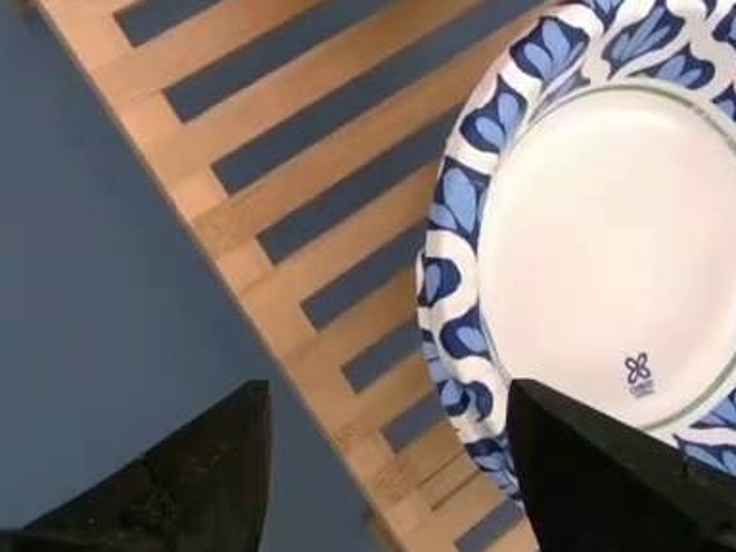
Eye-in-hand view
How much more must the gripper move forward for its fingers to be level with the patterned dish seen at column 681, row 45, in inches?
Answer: Still 5.2in.
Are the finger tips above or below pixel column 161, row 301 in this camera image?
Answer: In the camera image, the finger tips are below pixel column 161, row 301.
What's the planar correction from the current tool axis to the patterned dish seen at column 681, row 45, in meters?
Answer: Go 0.108m right and 0.066m up.
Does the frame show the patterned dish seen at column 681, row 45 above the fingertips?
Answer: Yes.
